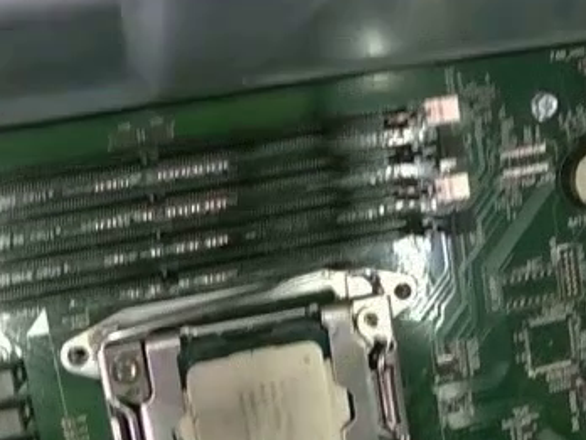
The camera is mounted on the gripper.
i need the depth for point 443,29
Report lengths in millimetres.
Roughly 146 millimetres
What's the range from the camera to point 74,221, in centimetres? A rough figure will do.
Roughly 18 centimetres
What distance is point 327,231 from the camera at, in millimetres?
Roughly 194 millimetres
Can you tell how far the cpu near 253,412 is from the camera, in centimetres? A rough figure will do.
Roughly 19 centimetres
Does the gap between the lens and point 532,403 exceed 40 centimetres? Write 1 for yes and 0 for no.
0
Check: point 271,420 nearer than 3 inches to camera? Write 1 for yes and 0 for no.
0
